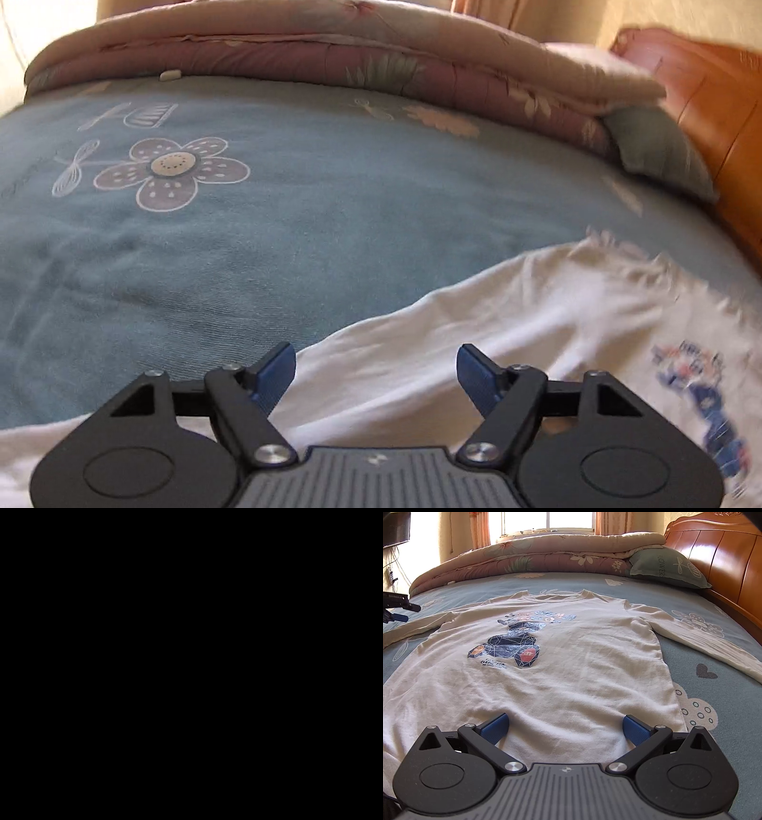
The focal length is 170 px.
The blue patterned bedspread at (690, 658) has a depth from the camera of 8.6 in.
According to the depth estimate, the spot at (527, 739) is 5.1 in from the camera.
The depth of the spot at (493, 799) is 1.6 in.
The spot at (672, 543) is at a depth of 36.0 in.
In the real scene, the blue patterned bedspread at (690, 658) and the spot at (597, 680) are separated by 6.4 in, point to point.
